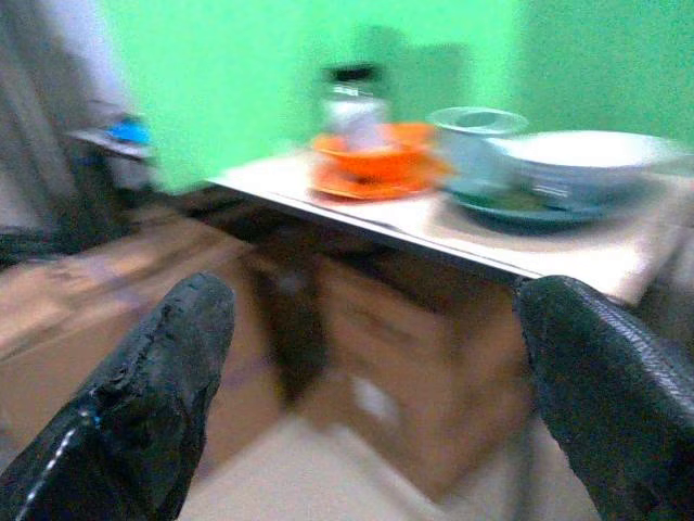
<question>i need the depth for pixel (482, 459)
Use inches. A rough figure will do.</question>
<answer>Around 35 in</answer>
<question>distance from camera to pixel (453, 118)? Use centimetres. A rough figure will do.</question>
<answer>Around 51 cm</answer>
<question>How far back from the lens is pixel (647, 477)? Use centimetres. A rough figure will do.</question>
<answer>Around 6 cm</answer>
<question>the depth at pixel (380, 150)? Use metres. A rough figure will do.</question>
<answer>Around 0.62 m</answer>
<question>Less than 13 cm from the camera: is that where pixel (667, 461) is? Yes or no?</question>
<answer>Yes</answer>
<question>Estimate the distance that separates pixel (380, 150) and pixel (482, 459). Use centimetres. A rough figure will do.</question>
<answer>Around 66 cm</answer>
